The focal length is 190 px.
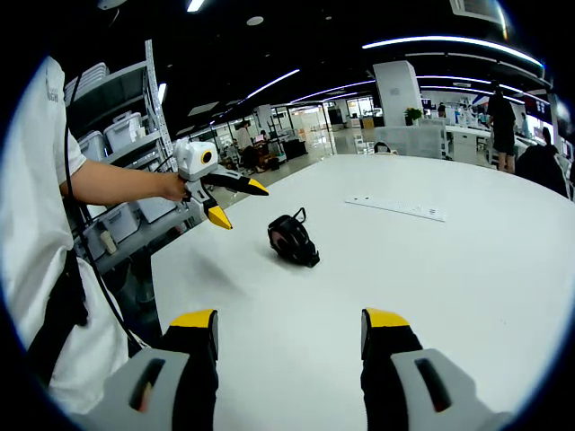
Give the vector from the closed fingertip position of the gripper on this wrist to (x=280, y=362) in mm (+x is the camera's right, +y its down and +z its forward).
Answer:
(-18, 119, 71)

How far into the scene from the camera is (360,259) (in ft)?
1.079

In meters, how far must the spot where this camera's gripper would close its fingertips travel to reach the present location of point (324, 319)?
0.147

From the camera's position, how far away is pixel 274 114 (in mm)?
5337

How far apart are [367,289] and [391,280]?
0.043m

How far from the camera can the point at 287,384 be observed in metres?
0.166

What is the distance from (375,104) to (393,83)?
1.064 metres

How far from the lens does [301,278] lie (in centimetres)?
32.8

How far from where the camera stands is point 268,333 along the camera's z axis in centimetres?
24.1

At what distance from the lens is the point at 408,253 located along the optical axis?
0.300 metres

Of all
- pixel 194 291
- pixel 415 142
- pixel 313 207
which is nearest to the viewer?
pixel 194 291

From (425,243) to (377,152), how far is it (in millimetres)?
857

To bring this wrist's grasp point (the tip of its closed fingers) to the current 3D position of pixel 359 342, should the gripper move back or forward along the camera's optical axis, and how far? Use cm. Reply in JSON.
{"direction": "forward", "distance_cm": 6.9}

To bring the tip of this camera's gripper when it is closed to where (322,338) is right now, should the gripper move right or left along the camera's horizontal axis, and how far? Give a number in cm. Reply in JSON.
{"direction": "right", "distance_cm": 3.7}

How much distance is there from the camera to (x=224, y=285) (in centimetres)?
35.8

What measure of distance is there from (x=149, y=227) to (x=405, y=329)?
4.587 ft

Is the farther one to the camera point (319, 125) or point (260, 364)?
point (319, 125)

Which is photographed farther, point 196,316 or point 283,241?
point 283,241

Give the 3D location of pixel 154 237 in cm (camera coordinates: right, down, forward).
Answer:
(-84.9, 9.8, 95.4)

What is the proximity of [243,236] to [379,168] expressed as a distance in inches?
24.76

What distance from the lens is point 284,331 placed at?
0.239 meters

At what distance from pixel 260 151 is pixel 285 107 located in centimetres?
214.9

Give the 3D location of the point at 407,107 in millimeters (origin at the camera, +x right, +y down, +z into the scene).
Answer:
(3001, -2960, 3585)

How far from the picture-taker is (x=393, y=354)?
0.053 metres

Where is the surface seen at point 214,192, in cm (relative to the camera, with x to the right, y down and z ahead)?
(-182.7, -68.9, 422.6)

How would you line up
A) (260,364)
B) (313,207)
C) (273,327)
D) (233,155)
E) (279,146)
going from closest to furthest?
(260,364)
(273,327)
(313,207)
(279,146)
(233,155)
